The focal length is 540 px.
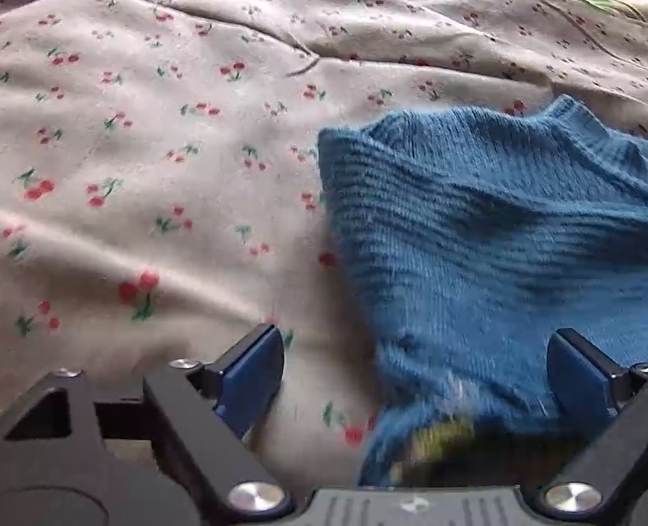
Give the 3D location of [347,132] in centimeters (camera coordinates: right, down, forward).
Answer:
(0.8, -4.9, 19.9)

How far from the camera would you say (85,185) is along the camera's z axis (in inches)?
7.43

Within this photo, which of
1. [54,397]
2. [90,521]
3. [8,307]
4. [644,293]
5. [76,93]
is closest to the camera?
[90,521]

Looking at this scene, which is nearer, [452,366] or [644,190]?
[452,366]

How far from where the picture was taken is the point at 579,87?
0.285 meters

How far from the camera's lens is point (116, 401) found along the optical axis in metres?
0.095

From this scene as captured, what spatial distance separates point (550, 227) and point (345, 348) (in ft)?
0.287

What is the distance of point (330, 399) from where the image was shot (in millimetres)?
160

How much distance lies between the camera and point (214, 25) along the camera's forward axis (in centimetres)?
29.5

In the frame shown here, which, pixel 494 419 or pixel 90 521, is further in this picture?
pixel 494 419

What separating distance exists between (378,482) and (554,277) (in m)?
0.096

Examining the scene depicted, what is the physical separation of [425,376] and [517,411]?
0.084ft

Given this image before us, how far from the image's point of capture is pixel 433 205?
0.608 feet

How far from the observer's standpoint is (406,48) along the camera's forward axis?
0.305 m

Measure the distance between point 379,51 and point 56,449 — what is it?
11.42 inches

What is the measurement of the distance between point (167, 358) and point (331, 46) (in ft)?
0.741

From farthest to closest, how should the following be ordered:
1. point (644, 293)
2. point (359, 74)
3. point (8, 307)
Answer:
1. point (359, 74)
2. point (644, 293)
3. point (8, 307)

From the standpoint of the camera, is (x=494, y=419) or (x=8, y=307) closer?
(x=494, y=419)

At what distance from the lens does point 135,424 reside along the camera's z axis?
0.317 feet

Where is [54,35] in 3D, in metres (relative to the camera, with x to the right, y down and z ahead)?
(-0.148, -0.113, 0.242)

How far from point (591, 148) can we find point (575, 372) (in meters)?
0.170

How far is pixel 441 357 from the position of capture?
0.459 ft

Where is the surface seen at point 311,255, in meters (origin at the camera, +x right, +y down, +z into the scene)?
(-0.005, -0.003, 0.201)
